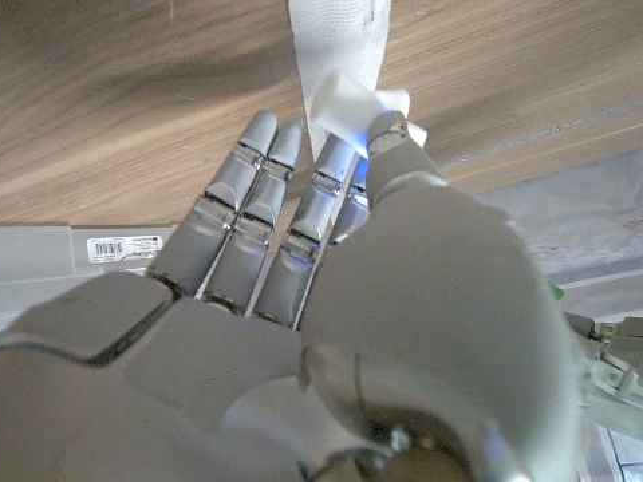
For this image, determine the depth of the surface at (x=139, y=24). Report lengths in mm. 129 millimeters
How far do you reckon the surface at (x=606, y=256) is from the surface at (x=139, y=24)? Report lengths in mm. 814 millimeters
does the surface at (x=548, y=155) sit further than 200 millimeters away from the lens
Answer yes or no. yes
